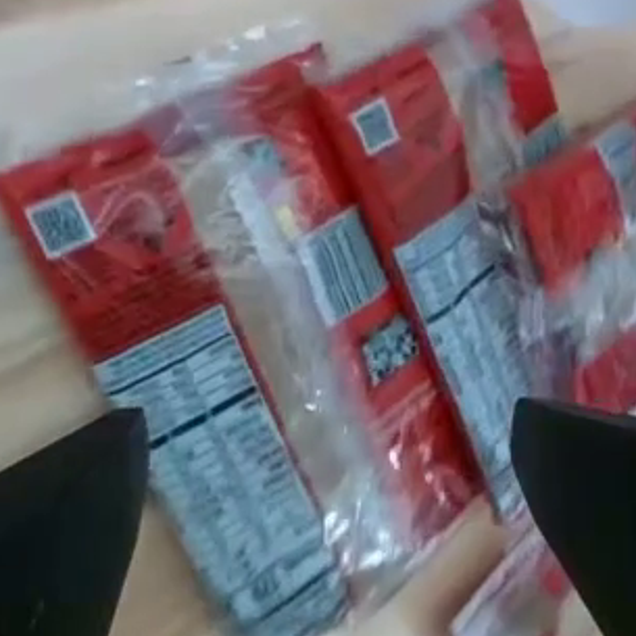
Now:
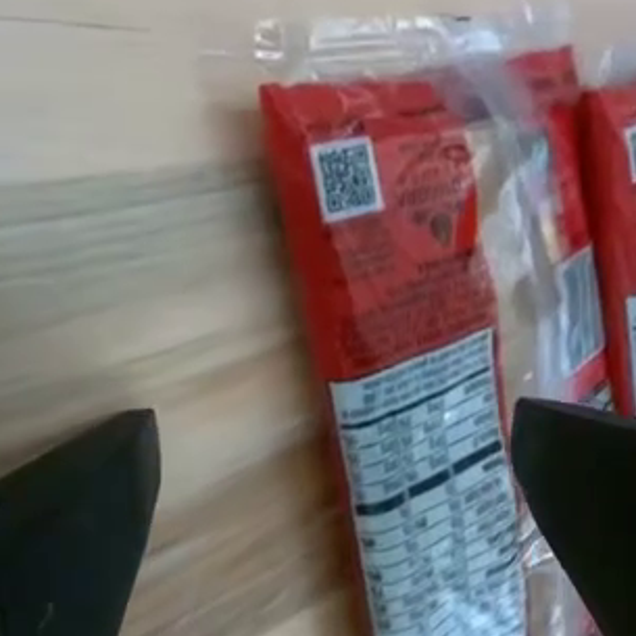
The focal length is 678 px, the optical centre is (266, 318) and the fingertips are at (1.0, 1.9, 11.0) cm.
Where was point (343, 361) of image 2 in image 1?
[96, 350]
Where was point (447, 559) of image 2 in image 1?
[221, 478]
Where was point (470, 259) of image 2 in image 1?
[187, 258]
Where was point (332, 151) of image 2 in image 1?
[43, 208]
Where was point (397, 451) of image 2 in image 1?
[154, 406]
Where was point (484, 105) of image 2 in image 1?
[197, 131]
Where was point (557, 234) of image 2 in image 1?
[293, 214]
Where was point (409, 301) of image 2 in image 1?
[136, 299]
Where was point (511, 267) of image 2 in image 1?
[237, 253]
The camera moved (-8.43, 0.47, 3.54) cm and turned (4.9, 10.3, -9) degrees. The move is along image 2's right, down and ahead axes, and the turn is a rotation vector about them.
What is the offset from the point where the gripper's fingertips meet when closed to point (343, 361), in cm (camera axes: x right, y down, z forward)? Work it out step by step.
In image 1: (96, 350)
Lens distortion: small
Corrected for the turn = (96, 350) rotated by (-4.9, -10.3, 9) degrees = (-50, 373)
Parallax in x = -50 - 343 = -393 px
Pixels from centre = -50 - 266 = -316 px
Depth = (focal length × move right - pixels from centre × move ahead) / parallax = (678 × (-8.43) - (-316) × 3.54) / (-393) = (-5715.54 - (-1118.64)) / (-393) = -4596.9 / (-393) = 11.7 cm
Right of the camera = (x - centre x) × depth / focal length = (343 - 266) × 11.7 / 678 = 1.3 cm
Down from the camera = (y - centre y) × depth / focal length = (361 - 318) × 11.7 / 678 = 0.7 cm
Offset = (right, down, depth) - fingertips = (1.3, 0.7, 11.7) - (1.0, 1.9, 11.0) = (0.3, -1.2, 0.7) cm
Between the fingers? maybe
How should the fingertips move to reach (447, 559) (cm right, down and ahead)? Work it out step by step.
In image 1: (221, 478)
Lens distortion: small
Corrected for the turn = (221, 478) rotated by (-4.9, -10.3, 9) degrees = (62, 527)
Parallax in x = 62 - 447 = -385 px
Pixels from centre = 62 - 266 = -204 px
Depth = (focal length × move right - pixels from centre × move ahead) / parallax = (678 × (-8.43) - (-204) × 3.54) / (-385) = (-5715.54 - (-722.16)) / (-385) = -4993.38 / (-385) = 13.0 cm
Right of the camera = (x - centre x) × depth / focal length = (447 - 266) × 13.0 / 678 = 3.5 cm
Down from the camera = (y - centre y) × depth / focal length = (559 - 318) × 13.0 / 678 = 4.6 cm
Offset = (right, down, depth) - fingertips = (3.5, 4.6, 13.0) - (1.0, 1.9, 11.0) = (2.5, 2.7, 2.0) cm
Between the fingers? no
